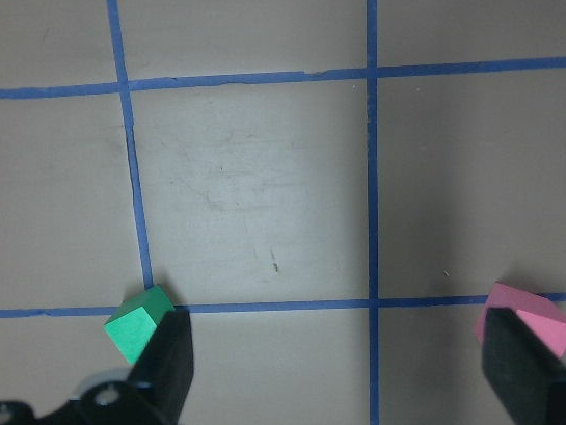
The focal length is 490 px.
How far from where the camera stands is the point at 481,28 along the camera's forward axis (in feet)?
1.428

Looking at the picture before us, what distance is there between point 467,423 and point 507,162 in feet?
0.989

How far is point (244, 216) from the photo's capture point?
0.502 m

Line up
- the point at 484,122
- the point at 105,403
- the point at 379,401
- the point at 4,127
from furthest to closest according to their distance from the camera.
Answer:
1. the point at 379,401
2. the point at 4,127
3. the point at 484,122
4. the point at 105,403

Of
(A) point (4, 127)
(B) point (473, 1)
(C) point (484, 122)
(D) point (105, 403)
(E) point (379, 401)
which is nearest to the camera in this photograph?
(D) point (105, 403)

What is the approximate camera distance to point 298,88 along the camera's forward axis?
46.3 cm

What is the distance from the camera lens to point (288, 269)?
1.688ft

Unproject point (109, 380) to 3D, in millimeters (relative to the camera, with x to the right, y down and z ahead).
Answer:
(-37, 36, 105)

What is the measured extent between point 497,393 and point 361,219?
363 millimetres

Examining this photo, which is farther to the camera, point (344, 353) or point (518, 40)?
point (344, 353)

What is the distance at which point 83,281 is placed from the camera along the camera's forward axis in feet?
1.753

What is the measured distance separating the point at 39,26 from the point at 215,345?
1.208 ft

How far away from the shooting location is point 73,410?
0.098 meters

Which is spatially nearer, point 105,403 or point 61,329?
point 105,403

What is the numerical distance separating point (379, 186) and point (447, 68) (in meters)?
0.129

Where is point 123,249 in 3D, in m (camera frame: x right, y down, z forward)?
(-0.169, 0.039, 0.521)

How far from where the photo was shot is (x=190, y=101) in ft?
1.553

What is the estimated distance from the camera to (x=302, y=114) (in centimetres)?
46.9

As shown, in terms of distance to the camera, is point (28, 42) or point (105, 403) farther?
point (28, 42)

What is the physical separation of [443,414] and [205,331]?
28.6 cm

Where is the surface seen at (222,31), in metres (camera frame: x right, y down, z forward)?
(-0.056, -0.169, 0.453)

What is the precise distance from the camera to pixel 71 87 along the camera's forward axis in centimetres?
47.8

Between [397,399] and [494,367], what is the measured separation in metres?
0.452
